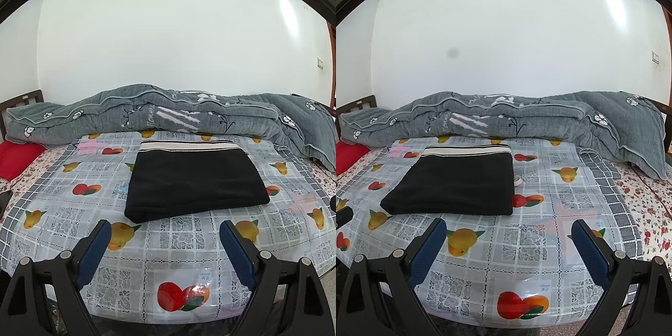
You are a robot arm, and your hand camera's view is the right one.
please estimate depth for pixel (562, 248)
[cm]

24.6

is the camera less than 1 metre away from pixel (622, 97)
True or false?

True

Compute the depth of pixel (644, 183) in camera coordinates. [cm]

40.0

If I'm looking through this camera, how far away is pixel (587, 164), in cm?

51.8

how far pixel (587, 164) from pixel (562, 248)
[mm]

370

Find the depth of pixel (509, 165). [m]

0.409

